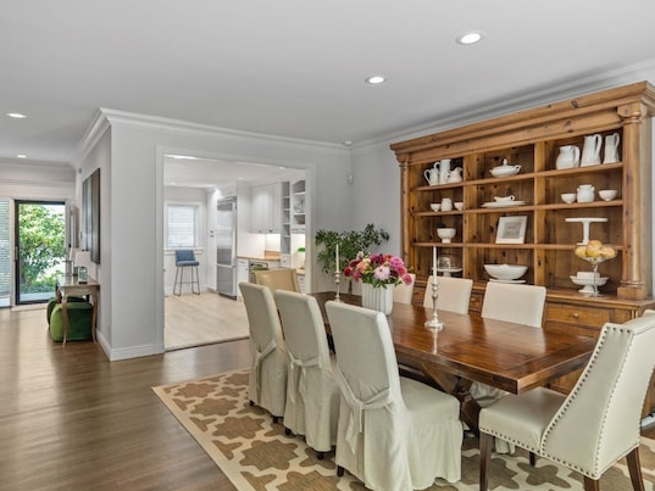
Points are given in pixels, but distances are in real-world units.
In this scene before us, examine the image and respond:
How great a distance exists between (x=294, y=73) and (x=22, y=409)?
3.28 metres

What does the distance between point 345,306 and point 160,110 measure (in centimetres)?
321

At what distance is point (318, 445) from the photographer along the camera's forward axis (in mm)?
2545

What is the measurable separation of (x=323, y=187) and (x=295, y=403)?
3.74 metres

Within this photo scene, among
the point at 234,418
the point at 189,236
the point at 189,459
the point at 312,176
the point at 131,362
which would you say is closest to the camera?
the point at 189,459

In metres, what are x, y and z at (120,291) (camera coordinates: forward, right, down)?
(4.53, -2.16, 0.48)

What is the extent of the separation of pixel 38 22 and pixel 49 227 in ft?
21.6

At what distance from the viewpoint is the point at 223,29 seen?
2623 mm

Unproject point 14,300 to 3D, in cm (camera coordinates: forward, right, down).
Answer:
(765, -552, 96)

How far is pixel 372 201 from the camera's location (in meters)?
5.92

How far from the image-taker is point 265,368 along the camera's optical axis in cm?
315

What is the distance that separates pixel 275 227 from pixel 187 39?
17.7 ft

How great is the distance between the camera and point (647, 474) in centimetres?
242

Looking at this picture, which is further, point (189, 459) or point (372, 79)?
point (372, 79)

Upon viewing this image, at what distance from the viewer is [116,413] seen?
323cm

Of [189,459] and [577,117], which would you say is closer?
[189,459]

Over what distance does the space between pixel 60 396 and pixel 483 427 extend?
3268mm

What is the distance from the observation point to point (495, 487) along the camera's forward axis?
2283mm

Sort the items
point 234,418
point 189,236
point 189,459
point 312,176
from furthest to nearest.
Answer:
point 189,236 > point 312,176 > point 234,418 > point 189,459

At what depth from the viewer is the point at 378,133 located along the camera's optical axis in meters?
5.42

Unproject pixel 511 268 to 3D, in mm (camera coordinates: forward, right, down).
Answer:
(4054, 1702, 213)

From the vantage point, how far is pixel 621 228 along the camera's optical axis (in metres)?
3.57

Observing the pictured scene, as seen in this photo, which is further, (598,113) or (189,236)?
(189,236)
